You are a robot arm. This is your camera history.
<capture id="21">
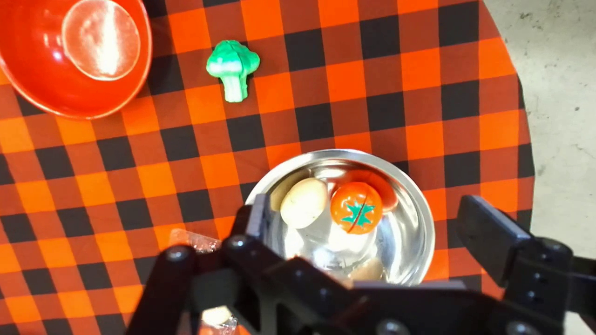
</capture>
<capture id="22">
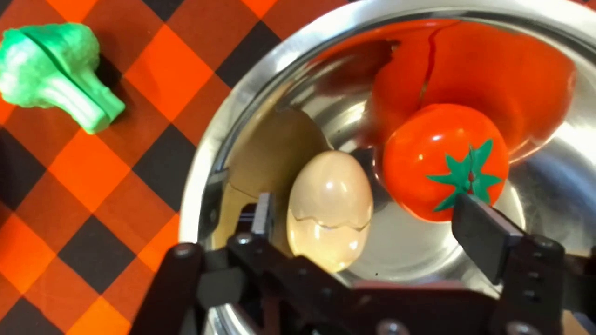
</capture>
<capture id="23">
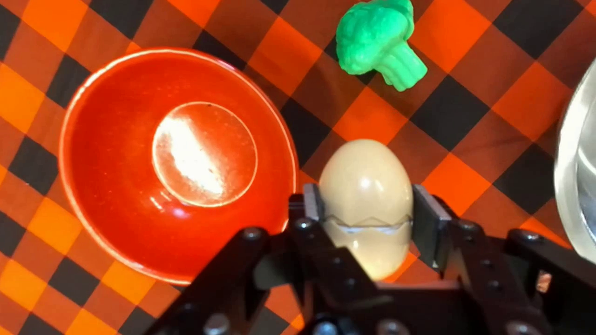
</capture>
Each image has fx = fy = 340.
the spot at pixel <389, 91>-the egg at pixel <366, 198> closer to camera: The egg at pixel <366, 198>.
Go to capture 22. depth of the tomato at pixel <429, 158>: 15.2 cm.
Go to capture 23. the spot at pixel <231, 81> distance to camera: 21.6 cm.
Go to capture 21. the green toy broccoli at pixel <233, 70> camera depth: 33.1 cm.
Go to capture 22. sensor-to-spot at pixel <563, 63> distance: 13.2 cm.
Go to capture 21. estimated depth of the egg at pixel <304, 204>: 38.0 cm.
